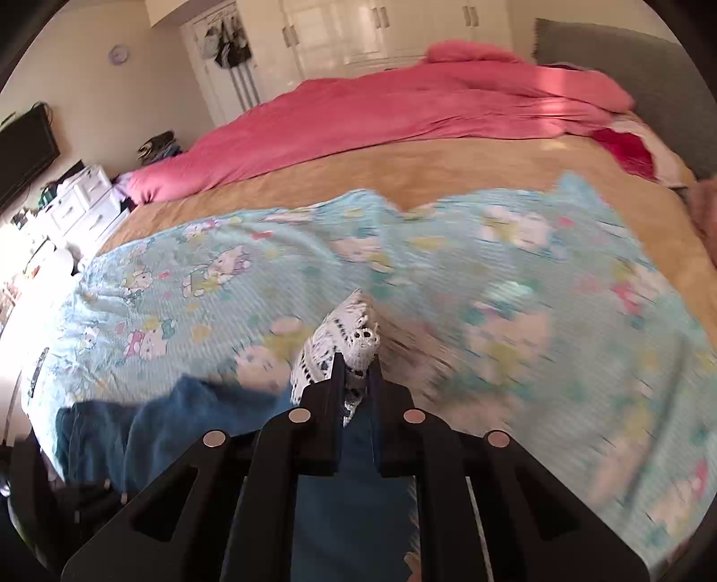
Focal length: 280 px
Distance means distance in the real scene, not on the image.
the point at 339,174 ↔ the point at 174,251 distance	36.7 centimetres
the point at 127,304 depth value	37.9 centimetres
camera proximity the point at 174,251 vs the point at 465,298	the point at 465,298
